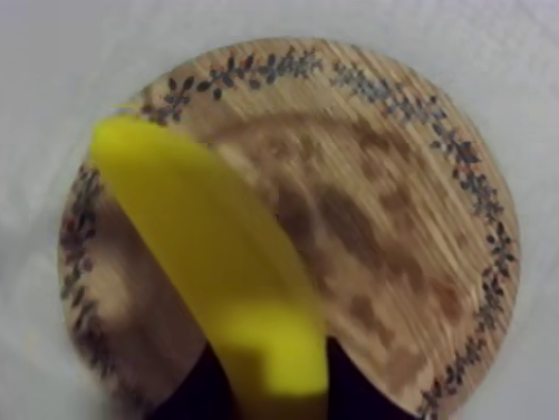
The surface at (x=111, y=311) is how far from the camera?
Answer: 29.3 centimeters
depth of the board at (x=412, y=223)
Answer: 27.8 centimeters
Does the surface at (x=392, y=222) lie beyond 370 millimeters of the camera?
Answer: No
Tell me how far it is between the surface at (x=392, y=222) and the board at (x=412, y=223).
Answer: 1.4 centimeters
